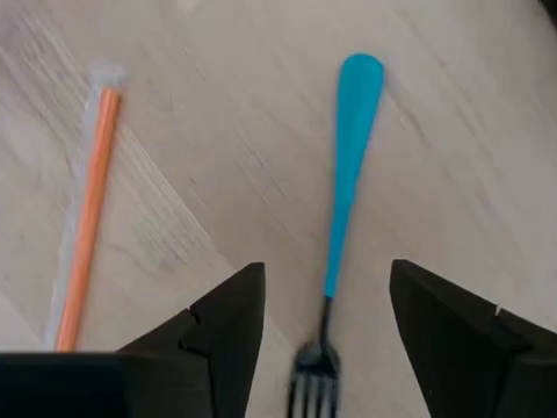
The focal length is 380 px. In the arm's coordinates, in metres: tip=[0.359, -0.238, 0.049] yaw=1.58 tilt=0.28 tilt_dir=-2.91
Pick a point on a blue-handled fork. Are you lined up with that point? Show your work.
Blue-handled fork: at (341, 237)
Spot straight below the gripper: (323, 246)
Offset right in the picture ≈ 0.008 m
Offset up in the picture ≈ 0.004 m
Picture right, in the arm's axes = (cos(yaw), sin(yaw)) = (cos(1.58), sin(1.58)) = (-0.009, 1.000)
Picture up, in the arm's axes = (-sin(yaw), cos(yaw)) = (-1.000, -0.009)
Move = offset right × picture right + offset up × picture up = 0.008 × (-0.009, 1.000) + 0.004 × (-1.000, -0.009) = (-0.004, 0.008) m
Goal = tip + move = (0.359, -0.238) + (-0.004, 0.008) = (0.355, -0.230) m
Length of the move = √((-0.004)² + 0.008²) = 0.009 m
Lined up (within 0.02 m)? 0.009 < 0.02, so yes
